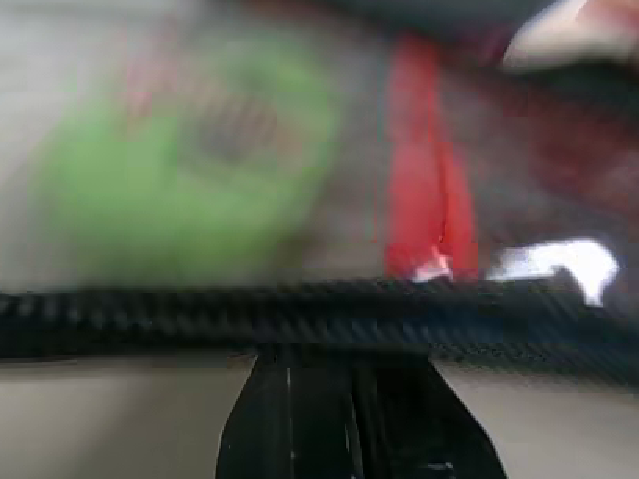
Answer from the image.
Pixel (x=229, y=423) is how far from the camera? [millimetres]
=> The camera is 69 mm from pixel (x=229, y=423).
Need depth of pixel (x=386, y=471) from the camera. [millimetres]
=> About 61 mm.
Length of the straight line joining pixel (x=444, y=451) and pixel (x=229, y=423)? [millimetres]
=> Straight line: 24 mm.
